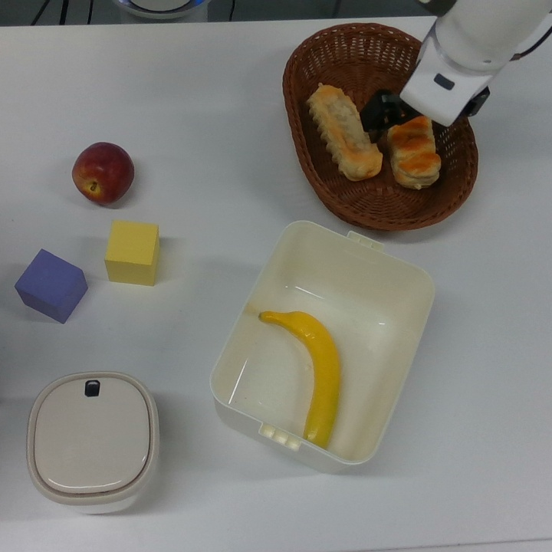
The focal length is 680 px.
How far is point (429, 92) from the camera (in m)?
0.719
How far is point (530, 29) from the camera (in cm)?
64.6
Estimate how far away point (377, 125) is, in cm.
87.5
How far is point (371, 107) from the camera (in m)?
0.845
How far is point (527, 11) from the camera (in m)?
0.617
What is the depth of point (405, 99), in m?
0.732
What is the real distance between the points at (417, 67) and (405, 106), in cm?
10.8
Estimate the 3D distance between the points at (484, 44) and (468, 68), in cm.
4.2
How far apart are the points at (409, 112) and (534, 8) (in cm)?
23.7
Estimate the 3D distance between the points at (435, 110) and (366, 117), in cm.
15.5
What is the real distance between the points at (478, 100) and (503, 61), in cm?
14.9
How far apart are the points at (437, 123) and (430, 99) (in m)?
0.221
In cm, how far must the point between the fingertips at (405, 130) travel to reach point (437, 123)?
4.4
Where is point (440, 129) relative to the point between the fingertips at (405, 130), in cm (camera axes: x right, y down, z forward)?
4.6, 0.0, -0.7
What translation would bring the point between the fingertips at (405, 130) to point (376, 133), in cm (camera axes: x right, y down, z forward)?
-4.5, 1.0, -2.7
